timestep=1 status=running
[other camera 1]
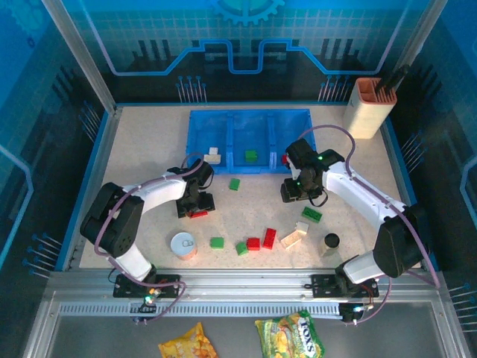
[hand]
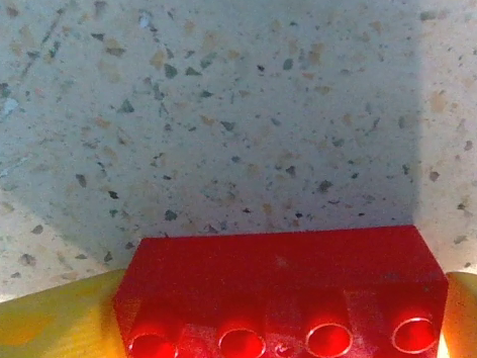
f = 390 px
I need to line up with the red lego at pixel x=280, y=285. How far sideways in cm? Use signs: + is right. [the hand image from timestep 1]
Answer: -0.2
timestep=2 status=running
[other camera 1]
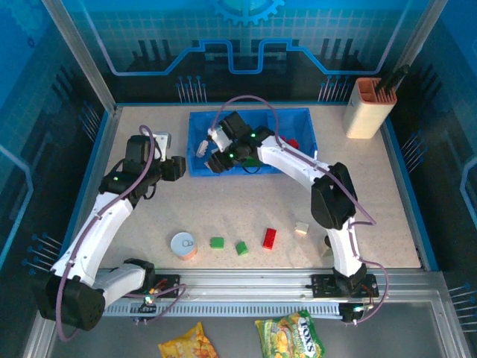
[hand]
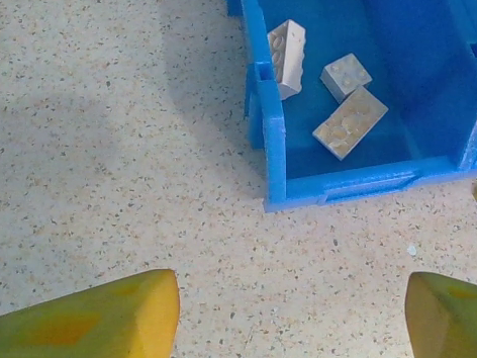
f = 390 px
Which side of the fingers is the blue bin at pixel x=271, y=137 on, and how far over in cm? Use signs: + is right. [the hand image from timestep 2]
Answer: -1.2
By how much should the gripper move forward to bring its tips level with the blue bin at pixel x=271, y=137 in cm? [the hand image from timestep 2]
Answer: 13.8
